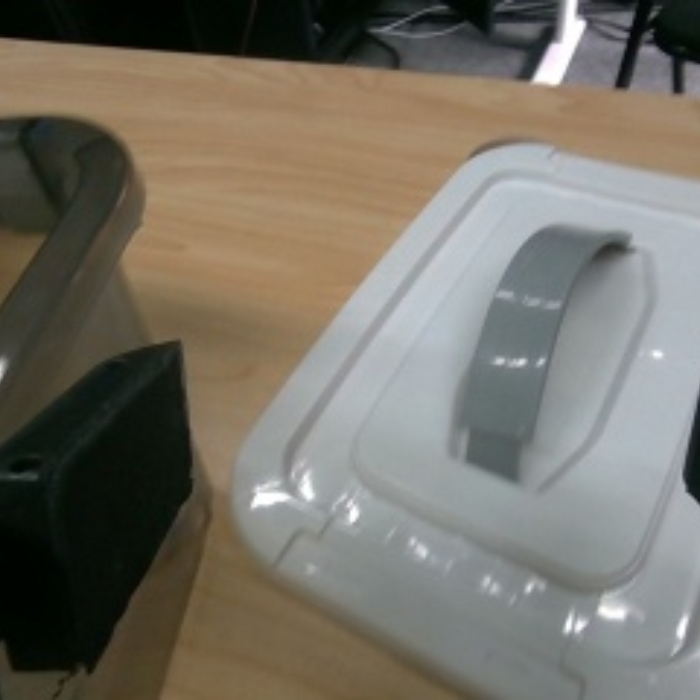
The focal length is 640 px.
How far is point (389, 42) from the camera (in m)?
1.805
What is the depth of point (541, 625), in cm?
17.9
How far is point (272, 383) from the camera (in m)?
0.254
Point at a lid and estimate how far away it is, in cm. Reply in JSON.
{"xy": [465, 503], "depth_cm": 19.9}
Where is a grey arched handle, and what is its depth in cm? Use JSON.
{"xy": [511, 360], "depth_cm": 20.2}
